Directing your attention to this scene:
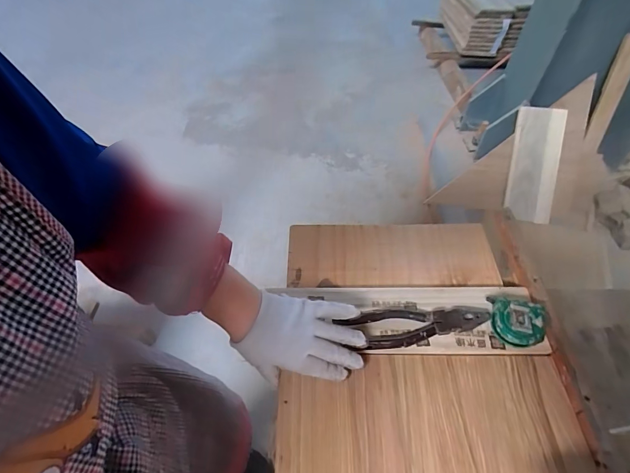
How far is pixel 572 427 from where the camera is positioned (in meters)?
0.410

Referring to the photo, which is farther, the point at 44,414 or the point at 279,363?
the point at 279,363

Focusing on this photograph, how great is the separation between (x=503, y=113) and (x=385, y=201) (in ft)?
1.734

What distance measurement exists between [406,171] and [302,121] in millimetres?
654

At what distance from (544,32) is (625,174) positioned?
584mm

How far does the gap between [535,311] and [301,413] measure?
1.024 ft

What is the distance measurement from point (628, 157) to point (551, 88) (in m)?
0.404

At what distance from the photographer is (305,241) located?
0.579 metres

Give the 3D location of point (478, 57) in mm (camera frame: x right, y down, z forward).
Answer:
(704, -776, 1544)

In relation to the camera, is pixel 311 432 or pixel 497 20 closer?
pixel 311 432

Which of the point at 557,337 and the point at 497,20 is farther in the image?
the point at 497,20

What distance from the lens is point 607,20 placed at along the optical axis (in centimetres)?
99.5

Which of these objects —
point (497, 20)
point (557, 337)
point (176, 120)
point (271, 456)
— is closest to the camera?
point (557, 337)

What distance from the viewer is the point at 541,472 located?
1.267 feet

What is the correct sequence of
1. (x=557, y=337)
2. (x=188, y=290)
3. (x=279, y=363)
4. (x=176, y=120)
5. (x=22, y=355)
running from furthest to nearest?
(x=176, y=120)
(x=557, y=337)
(x=279, y=363)
(x=188, y=290)
(x=22, y=355)

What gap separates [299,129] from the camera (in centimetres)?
188.1

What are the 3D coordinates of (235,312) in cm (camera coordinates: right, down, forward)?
(-8.8, 8.2, 38.9)

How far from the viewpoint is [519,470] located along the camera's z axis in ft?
1.272

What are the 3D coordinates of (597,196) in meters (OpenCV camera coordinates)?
(0.913, -0.130, 1.185)

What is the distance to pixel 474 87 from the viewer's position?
4.437 ft

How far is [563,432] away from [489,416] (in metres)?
0.075

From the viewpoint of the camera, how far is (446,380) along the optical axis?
0.444m

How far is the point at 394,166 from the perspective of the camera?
1.527 m
